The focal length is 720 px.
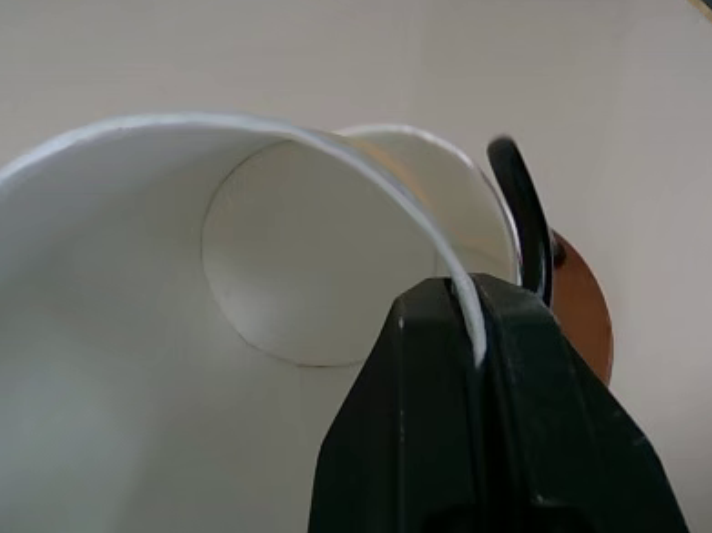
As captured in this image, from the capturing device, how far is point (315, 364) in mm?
161

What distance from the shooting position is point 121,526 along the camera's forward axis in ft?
0.322

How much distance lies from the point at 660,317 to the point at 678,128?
0.229 feet

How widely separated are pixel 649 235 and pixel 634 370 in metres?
0.048

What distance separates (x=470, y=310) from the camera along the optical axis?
0.077 metres

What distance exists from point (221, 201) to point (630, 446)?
0.333 ft

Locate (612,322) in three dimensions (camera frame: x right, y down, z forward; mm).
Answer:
(90, 20, 249)

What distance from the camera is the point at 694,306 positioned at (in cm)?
24.1

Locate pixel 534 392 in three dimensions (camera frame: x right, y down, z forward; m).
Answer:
(0.017, 0.012, 0.067)

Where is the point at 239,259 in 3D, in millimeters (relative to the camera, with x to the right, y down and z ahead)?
(-24, -2, 151)

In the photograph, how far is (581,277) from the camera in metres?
0.248

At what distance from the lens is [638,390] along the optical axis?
24.2 centimetres

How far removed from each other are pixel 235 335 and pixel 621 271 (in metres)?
0.153

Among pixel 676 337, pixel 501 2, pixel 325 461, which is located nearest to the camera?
pixel 325 461

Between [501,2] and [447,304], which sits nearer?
[447,304]

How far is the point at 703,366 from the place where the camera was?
23.7 cm

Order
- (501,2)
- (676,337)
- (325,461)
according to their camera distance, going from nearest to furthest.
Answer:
(325,461), (676,337), (501,2)

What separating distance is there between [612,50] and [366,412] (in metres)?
0.243

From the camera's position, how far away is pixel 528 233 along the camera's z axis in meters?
0.139

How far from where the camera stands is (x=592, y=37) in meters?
0.271

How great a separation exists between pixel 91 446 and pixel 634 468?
7.4 cm

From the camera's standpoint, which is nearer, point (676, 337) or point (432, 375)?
point (432, 375)
